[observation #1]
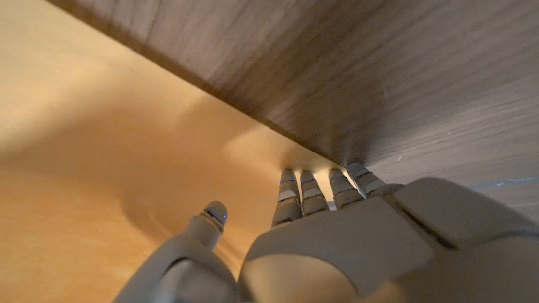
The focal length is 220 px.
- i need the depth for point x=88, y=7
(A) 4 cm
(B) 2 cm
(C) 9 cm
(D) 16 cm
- C
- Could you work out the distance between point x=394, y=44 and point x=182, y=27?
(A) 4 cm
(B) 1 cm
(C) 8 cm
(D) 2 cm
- C
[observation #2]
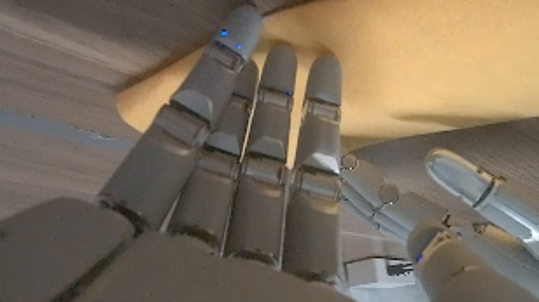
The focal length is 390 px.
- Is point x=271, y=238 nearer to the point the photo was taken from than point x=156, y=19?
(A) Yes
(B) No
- A
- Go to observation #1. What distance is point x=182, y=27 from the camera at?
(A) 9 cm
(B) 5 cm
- A
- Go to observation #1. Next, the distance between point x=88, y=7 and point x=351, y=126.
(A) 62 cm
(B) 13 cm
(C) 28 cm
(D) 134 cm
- B
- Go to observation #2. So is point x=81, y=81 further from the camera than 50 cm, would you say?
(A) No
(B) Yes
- A
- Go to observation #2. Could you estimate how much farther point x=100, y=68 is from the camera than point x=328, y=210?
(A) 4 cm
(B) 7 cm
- B
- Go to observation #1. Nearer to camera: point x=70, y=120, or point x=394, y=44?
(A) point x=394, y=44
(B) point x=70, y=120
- A
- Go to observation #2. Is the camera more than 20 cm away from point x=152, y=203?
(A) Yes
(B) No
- B
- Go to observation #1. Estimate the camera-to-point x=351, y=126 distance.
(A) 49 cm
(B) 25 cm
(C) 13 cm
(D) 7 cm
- C
